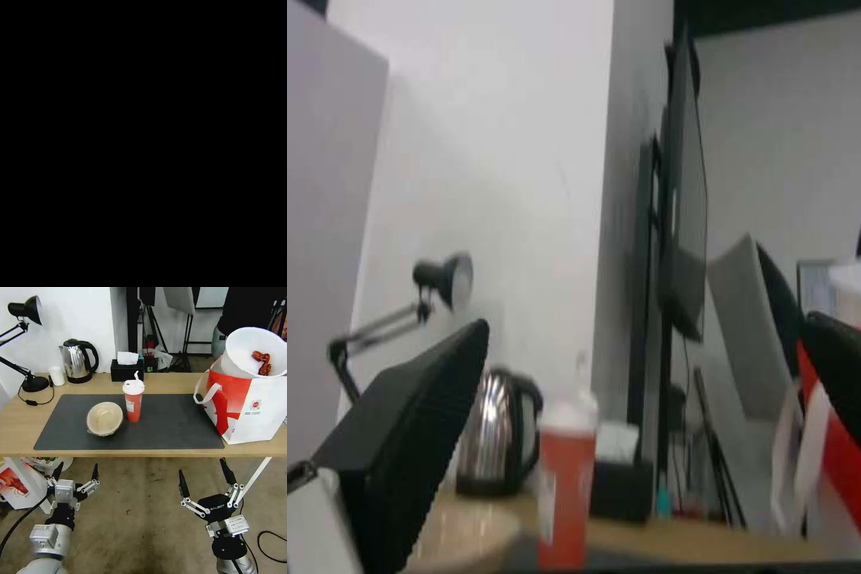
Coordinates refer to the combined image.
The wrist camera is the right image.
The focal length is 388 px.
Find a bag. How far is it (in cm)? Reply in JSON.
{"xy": [849, 478], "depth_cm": 35.8}
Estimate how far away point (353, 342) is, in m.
0.985
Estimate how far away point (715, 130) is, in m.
3.547
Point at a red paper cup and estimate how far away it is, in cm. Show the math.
Position in the image: (563, 485)
Opposite edges: (539, 476), (591, 478)
Size in the image = √((591 - 539)² + (478 - 476)²) = 52 px
Actual size ≈ 6.7 cm
Distance = focal length × actual size / size in the image = 388 × 6.7 / 52 = 50.0 cm
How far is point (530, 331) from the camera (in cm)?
110.9
